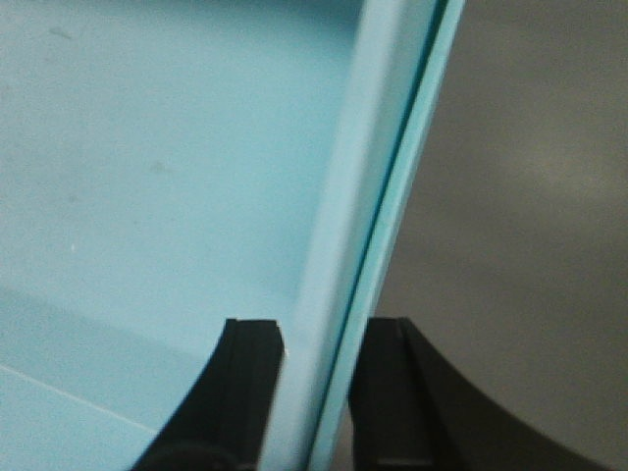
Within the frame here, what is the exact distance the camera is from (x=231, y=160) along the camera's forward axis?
0.697 feet

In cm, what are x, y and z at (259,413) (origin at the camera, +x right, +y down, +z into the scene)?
(-0.9, 3.3, 8.4)

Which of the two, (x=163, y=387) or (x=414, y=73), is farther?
(x=163, y=387)

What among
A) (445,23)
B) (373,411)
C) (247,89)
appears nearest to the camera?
(373,411)

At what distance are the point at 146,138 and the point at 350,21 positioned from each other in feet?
0.327

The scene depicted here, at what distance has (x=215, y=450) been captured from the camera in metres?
0.069

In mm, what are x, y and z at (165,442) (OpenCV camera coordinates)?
(-22, 33, 72)

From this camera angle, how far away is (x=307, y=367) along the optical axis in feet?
0.356

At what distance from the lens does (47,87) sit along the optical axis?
0.217 m

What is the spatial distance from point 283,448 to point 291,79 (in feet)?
0.464

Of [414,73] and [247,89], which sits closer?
[414,73]

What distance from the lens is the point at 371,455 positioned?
7.8 centimetres

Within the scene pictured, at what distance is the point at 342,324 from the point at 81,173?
160 mm

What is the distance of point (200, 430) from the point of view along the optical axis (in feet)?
0.247

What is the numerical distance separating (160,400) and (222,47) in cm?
15.9

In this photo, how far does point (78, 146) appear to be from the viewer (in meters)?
0.217

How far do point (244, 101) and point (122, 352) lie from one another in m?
0.127

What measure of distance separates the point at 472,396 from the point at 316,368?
3.6cm

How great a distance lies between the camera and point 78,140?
0.217 m

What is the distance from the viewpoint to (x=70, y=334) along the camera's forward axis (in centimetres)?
22.7

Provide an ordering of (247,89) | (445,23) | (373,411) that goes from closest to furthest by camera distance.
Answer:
(373,411), (445,23), (247,89)

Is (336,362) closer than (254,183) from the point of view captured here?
Yes

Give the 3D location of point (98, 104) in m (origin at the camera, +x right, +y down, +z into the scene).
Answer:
(-0.093, -0.050, 0.213)
